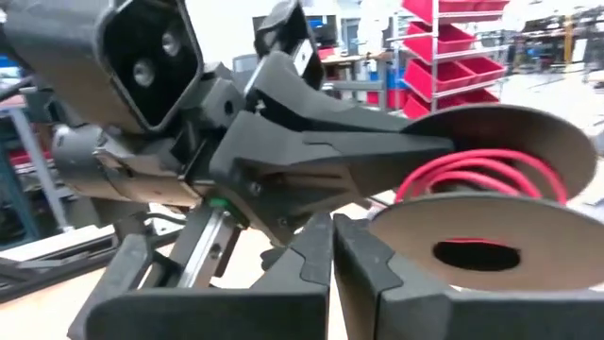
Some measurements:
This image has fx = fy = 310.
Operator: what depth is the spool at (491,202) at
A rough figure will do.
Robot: 3 in.
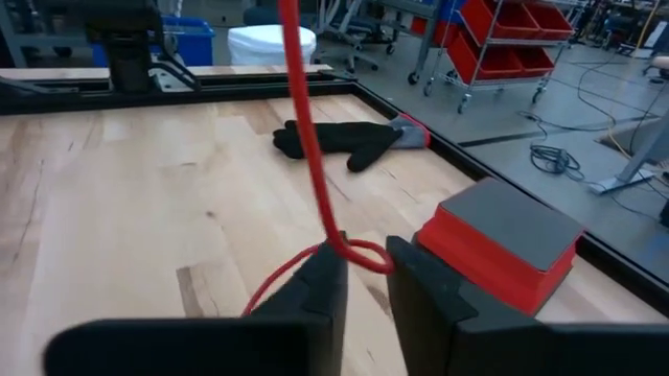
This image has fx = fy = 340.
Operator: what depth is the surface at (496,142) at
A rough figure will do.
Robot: 97 in.
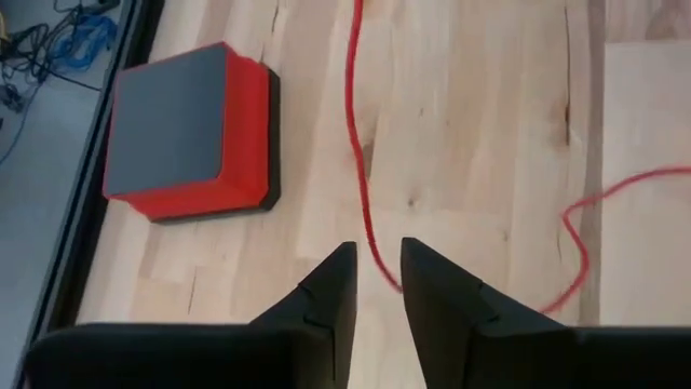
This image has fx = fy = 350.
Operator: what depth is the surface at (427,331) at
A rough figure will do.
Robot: 3 in.
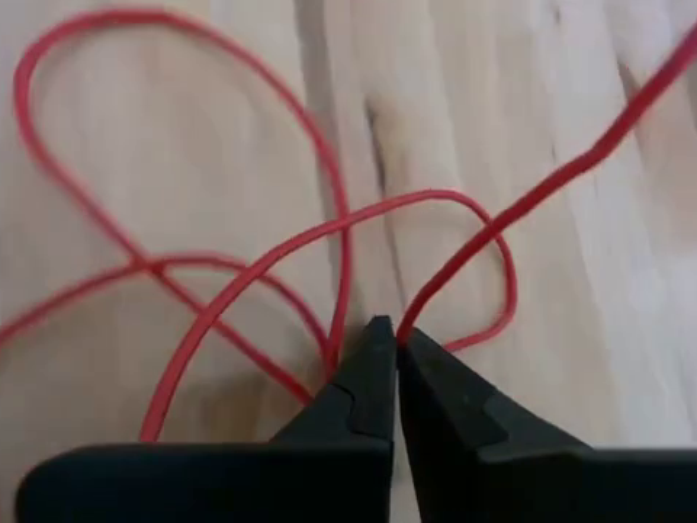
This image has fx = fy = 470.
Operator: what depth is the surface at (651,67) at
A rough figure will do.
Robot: 7 in.
